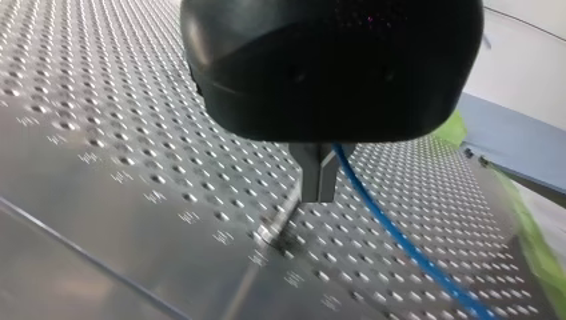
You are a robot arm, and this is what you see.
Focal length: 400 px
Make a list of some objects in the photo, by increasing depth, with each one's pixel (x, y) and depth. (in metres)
green tape: [542, 262], 0.375 m
green tape: [454, 130], 0.814 m

